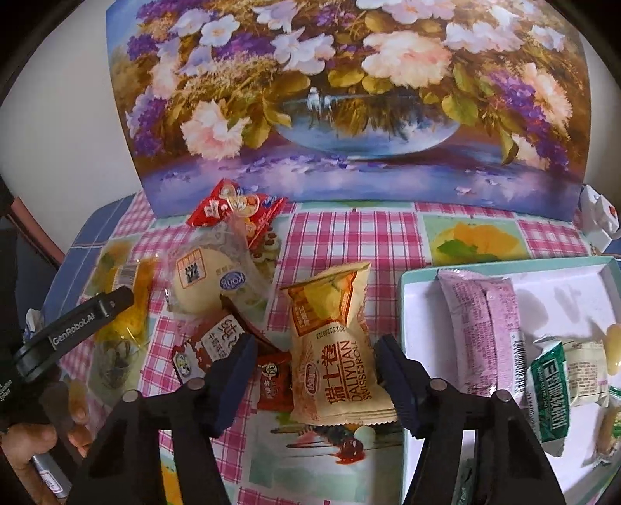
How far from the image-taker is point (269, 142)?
206 mm

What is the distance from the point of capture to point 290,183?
233 millimetres

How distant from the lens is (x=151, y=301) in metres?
0.22

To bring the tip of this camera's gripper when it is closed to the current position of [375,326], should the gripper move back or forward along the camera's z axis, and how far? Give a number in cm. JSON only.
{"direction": "forward", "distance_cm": 3.3}

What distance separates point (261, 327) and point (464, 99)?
10.33 inches

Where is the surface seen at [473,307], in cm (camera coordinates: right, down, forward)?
(9.5, 2.0, 11.8)

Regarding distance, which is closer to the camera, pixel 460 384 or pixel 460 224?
pixel 460 384

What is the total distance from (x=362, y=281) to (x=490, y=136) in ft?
0.62

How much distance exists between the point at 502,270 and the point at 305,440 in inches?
7.24

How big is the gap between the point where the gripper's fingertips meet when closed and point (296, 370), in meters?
0.03

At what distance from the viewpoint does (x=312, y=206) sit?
9.52 inches

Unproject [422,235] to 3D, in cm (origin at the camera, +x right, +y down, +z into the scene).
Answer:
(9.7, -3.3, 19.6)

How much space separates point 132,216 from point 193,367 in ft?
1.20

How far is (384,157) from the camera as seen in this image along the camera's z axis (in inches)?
7.69

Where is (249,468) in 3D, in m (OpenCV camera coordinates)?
(-0.045, 0.134, 0.119)

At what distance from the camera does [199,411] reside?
0.208ft

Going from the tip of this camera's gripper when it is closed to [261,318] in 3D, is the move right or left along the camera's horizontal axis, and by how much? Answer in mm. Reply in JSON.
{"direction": "left", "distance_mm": 42}

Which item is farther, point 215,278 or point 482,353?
point 215,278

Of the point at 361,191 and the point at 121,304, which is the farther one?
the point at 361,191

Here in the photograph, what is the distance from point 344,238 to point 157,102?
0.27 m

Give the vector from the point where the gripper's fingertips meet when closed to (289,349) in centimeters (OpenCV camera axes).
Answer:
(-1.7, 1.3, 2.0)

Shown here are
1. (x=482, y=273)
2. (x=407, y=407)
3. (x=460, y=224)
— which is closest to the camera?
(x=407, y=407)

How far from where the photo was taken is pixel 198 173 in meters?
0.24

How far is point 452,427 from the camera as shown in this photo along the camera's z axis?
51 millimetres

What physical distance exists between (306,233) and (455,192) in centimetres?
15.6

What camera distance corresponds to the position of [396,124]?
171 mm

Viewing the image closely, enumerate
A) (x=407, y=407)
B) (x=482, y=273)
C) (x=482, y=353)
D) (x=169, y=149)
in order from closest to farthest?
(x=407, y=407), (x=482, y=353), (x=482, y=273), (x=169, y=149)
